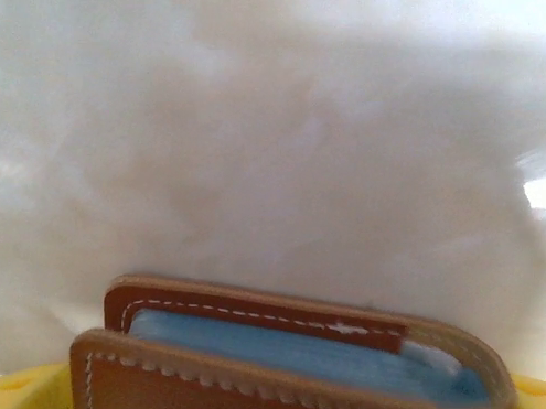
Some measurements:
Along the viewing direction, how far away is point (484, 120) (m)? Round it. ~0.07 m
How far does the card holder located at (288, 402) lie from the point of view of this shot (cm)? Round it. ~7 cm
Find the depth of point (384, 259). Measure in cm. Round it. ~8 cm
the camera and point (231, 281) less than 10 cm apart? yes
